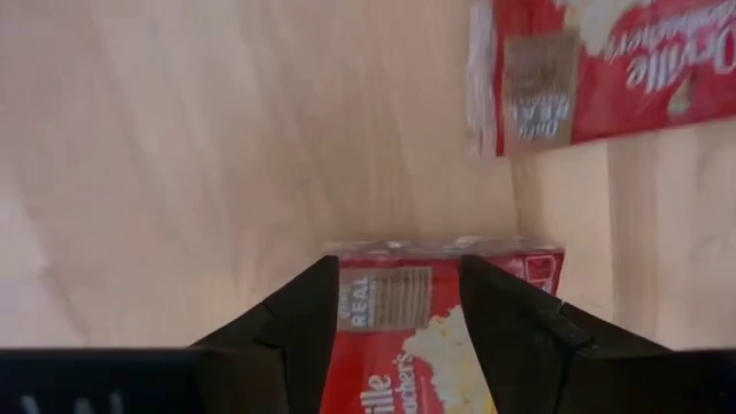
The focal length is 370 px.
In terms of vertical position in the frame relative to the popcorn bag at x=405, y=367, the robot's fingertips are further up.
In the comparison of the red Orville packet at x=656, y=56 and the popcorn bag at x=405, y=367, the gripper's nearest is the popcorn bag.
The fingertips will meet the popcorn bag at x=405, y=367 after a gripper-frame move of 0.1 inches right, 2.2 inches down and 1.0 inches forward.
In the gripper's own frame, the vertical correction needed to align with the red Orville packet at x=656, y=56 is 2.5 inches up.
